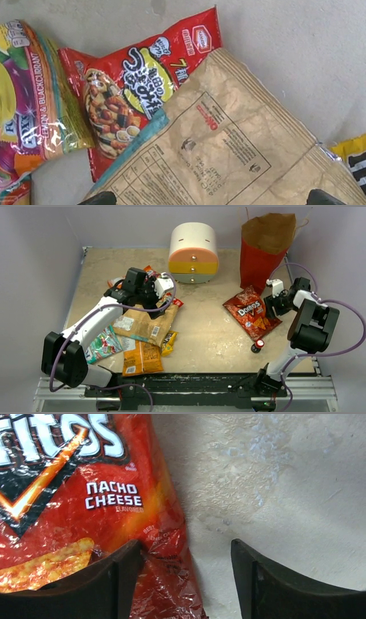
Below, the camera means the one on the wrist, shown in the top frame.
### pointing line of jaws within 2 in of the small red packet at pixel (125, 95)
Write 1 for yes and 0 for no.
0

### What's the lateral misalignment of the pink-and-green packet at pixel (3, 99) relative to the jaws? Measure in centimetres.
Left by 16.9 cm

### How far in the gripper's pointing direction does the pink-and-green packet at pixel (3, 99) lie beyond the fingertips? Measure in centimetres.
11.6 cm

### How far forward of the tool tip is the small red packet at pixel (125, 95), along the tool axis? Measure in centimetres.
11.2 cm

